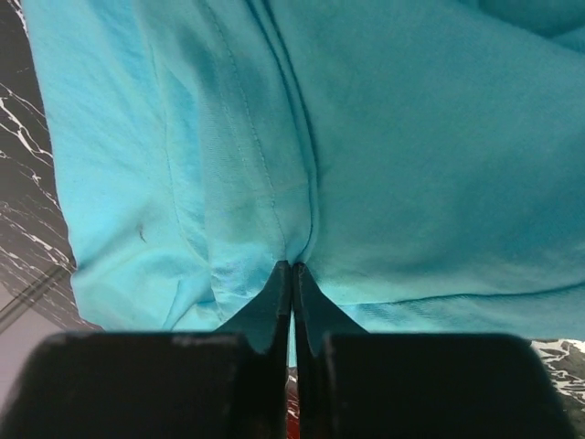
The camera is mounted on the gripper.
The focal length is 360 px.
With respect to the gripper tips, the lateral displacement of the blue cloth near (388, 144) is 29 mm to the right.
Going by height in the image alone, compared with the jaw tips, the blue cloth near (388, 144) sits higher.
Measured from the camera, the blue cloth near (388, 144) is 105 mm away.
